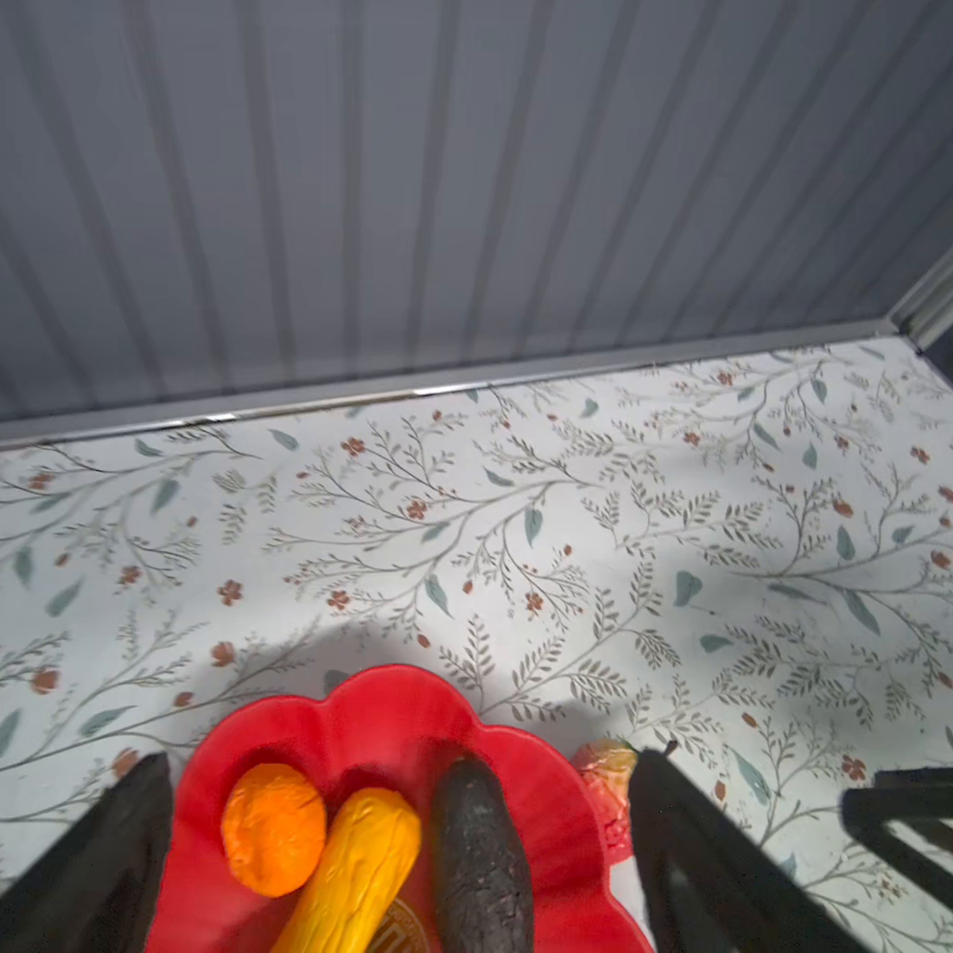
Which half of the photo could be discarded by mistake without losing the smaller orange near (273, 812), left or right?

right

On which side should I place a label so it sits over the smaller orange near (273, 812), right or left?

left

